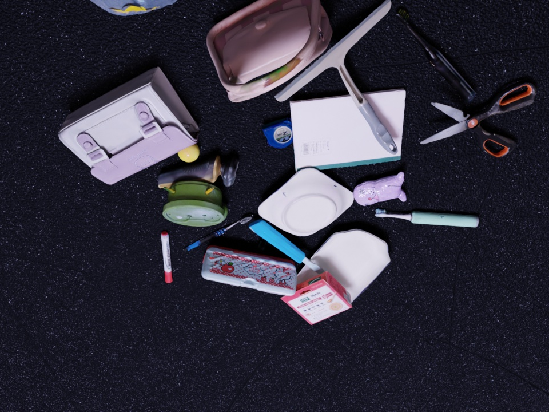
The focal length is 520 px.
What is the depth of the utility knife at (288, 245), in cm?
112.7
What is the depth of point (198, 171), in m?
0.98
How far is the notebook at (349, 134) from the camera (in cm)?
97.9
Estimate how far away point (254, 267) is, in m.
1.08
